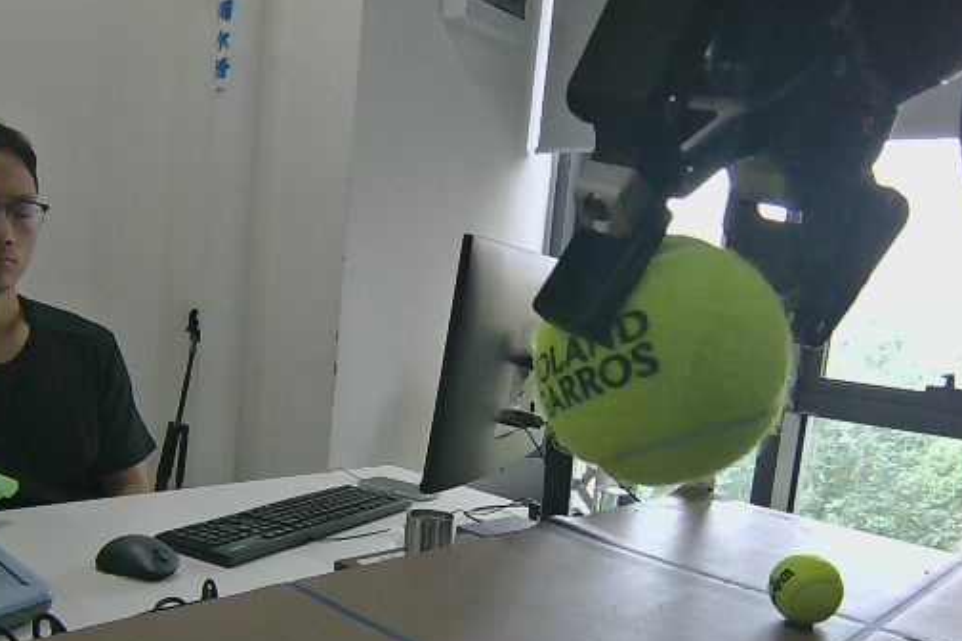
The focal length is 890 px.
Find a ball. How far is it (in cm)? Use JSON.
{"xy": [665, 401], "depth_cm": 22.5}
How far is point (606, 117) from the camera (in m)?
0.198
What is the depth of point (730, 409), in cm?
22.6
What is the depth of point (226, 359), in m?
2.710
